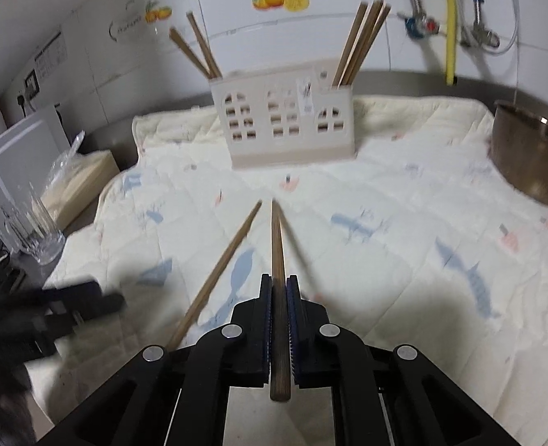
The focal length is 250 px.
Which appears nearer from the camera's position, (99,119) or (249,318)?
(249,318)

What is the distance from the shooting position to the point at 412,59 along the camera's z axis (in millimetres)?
343

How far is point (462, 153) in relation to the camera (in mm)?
314

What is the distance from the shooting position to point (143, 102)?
47.6 centimetres

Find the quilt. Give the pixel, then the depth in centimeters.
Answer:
(419,195), 25.7 centimeters

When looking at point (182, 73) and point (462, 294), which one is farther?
point (182, 73)

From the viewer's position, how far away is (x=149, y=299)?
0.700ft

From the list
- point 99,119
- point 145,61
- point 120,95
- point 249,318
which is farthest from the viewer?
point 99,119

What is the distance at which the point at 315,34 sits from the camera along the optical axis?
35.2cm

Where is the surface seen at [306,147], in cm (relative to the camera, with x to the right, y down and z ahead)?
(4.6, -10.6, 34.3)

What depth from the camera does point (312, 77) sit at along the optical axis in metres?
0.276

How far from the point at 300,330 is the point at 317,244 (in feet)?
0.518

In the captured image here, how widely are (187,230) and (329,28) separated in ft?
1.328

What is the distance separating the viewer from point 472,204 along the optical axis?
0.738 ft

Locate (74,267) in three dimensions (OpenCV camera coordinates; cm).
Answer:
(-27.8, 6.4, 26.8)

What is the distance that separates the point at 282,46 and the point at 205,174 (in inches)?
10.68

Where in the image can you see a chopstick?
[277,251]

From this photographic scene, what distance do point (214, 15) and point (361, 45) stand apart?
0.302 m

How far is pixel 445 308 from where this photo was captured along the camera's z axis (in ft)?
0.492

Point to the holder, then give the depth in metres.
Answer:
(283, 120), 0.321 metres
